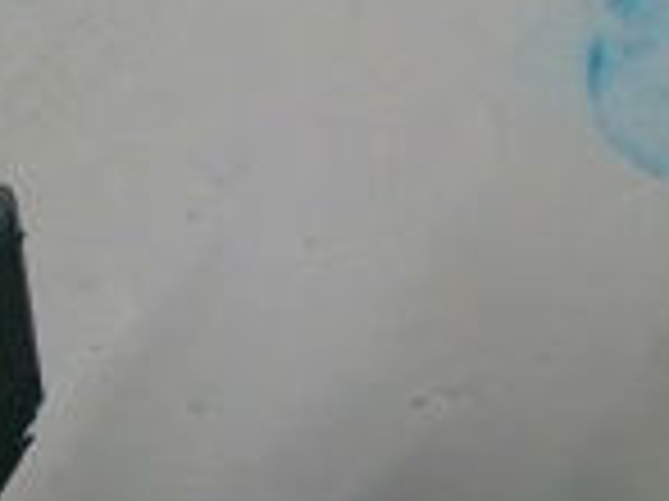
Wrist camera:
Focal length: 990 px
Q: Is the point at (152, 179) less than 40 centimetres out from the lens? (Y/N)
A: Y.
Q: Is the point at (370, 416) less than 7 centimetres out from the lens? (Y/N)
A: N.
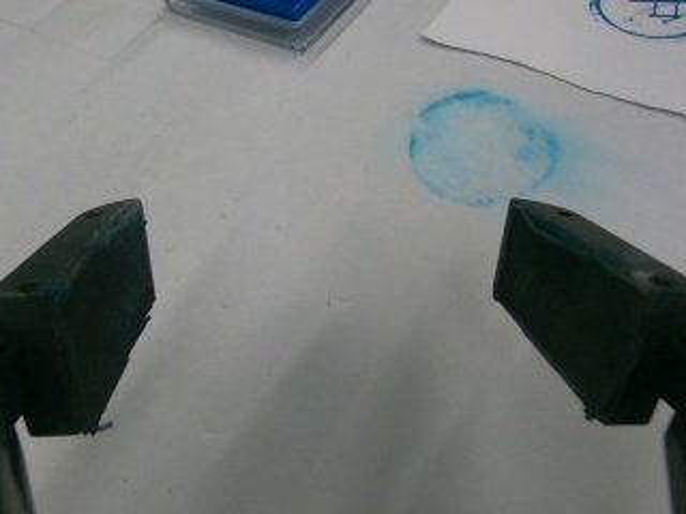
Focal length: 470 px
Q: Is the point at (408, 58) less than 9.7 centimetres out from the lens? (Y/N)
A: N.
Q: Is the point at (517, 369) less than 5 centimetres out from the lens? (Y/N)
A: N.
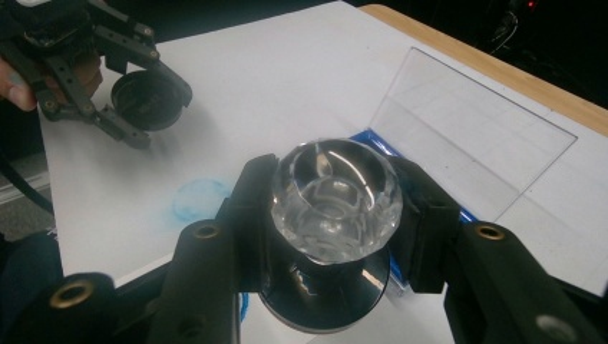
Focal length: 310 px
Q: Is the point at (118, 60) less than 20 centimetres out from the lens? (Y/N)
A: N.
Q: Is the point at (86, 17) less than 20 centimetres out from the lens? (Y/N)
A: N.
